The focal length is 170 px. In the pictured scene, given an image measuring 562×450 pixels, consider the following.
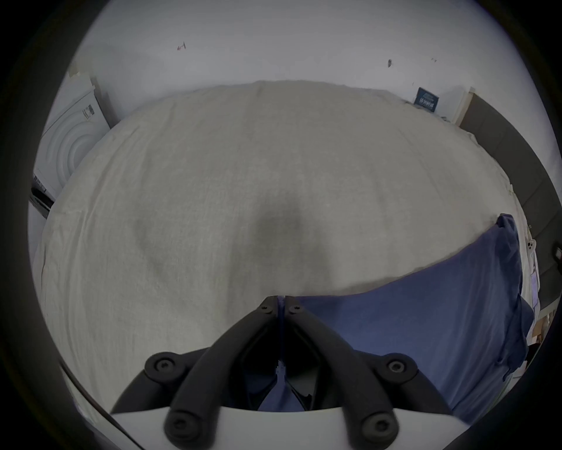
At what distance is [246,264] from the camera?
5.51 inches

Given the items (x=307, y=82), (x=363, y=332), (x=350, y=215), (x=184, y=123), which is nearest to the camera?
(x=363, y=332)

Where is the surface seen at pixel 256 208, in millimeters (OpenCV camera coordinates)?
(-26, -17, 167)

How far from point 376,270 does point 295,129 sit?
0.242 meters

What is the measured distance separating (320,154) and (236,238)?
6.22 inches

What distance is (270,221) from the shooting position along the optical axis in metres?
0.160

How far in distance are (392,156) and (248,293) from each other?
11.32 inches

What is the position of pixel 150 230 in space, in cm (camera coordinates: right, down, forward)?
(-15.2, 0.6, 15.5)

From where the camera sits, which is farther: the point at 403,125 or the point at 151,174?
the point at 403,125

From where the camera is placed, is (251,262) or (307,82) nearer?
(251,262)

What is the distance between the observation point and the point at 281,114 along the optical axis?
28.4 cm

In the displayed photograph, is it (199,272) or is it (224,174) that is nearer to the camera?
(199,272)

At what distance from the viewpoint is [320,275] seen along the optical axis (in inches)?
5.34

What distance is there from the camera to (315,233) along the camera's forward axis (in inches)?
6.07

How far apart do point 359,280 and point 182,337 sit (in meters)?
0.165

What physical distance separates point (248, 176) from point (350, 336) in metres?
0.193

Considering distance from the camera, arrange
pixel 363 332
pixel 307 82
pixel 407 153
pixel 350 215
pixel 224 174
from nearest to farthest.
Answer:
pixel 363 332 < pixel 350 215 < pixel 224 174 < pixel 407 153 < pixel 307 82

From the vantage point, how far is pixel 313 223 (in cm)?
16.0

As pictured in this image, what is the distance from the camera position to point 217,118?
0.938 ft

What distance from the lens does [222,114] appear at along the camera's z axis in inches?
11.71

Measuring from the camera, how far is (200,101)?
0.387 meters

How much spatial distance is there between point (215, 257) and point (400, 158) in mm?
309

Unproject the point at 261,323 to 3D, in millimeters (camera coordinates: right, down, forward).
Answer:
(-10, 51, 77)
